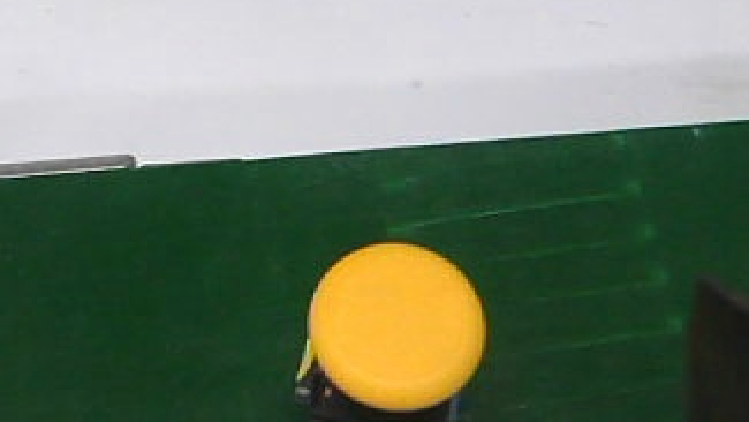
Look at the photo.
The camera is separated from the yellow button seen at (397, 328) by 10.1 inches.
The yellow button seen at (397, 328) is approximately 1.6 inches in width.
